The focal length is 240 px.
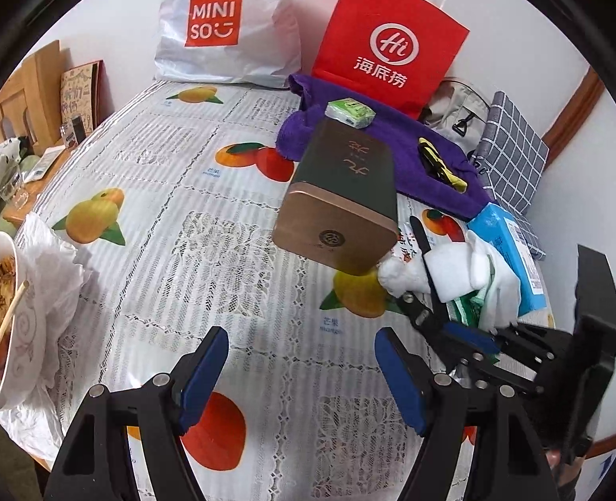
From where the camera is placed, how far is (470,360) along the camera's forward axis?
138mm

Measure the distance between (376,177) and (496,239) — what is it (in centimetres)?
21.8

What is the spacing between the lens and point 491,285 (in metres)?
0.187

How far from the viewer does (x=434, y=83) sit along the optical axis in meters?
0.333

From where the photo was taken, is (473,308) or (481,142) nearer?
(473,308)

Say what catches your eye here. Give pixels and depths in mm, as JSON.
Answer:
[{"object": "fruit-print tablecloth", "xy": [226, 269], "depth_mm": 167}]

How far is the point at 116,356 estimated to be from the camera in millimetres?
108

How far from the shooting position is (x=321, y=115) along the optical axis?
11.91 inches

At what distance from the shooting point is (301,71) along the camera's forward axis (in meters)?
0.368

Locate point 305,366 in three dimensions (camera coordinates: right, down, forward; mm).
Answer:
(-1, 76, 148)

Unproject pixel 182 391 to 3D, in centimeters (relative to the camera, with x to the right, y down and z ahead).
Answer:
(-4.1, 4.5, 6.2)

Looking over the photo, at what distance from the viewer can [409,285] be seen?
0.196 metres

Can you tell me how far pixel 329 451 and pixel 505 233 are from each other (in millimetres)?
315

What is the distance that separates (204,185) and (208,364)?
0.166 metres

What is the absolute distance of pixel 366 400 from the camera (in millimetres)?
146

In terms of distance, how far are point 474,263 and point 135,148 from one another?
356 millimetres

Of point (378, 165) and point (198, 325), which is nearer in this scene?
point (198, 325)

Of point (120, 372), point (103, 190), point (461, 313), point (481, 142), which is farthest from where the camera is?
point (481, 142)
